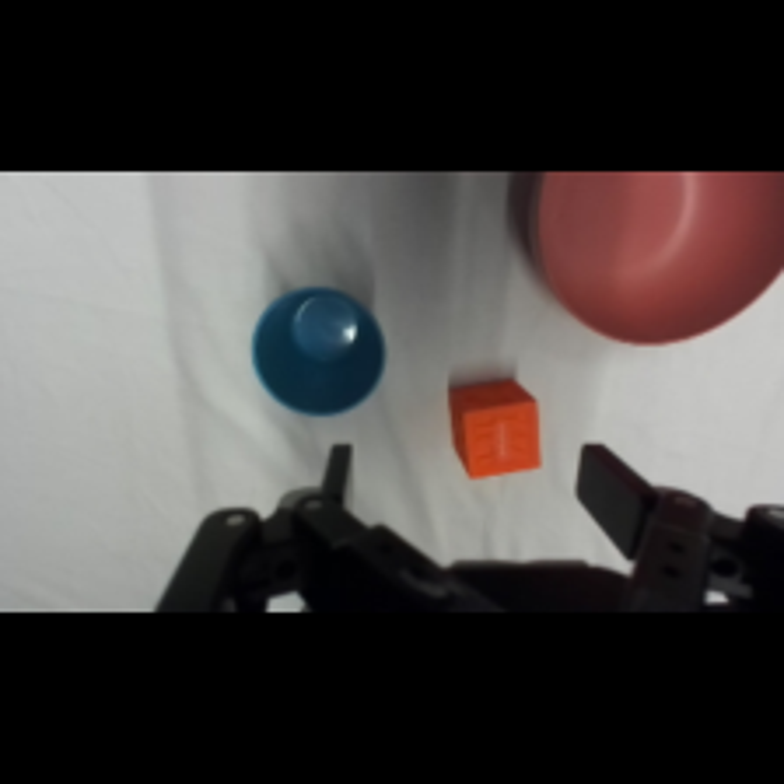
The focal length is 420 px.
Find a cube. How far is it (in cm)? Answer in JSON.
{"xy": [495, 428], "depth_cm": 30.6}
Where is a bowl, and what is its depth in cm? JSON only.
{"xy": [638, 253], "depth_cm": 31.8}
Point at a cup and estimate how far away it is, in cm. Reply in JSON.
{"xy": [320, 351], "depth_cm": 32.6}
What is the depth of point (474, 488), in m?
0.379
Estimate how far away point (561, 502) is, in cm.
39.1
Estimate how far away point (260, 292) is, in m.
0.312
